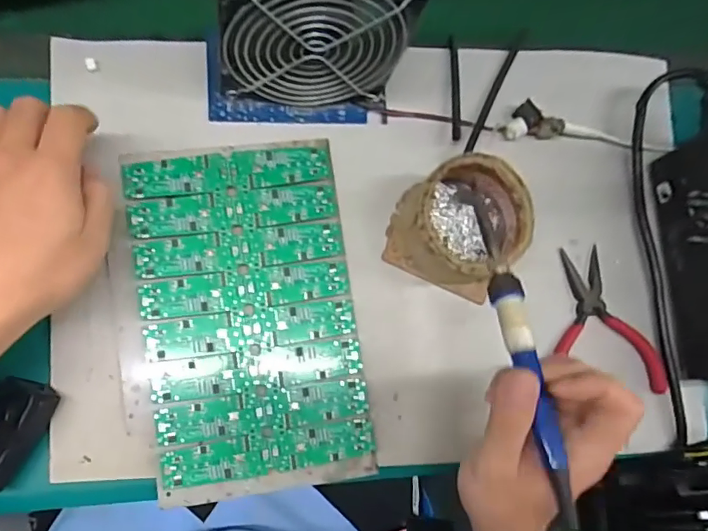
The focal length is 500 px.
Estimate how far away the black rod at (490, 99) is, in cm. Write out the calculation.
Edges: (522, 30), (465, 153)
Actual size ≈ 10.7 cm
Size in pixels = √((522 - 465)² + (153 - 30)²) = 136 px
Depth = focal length · actual size / size in pixels = 500 · 10.7 / 136 = 39.3 cm
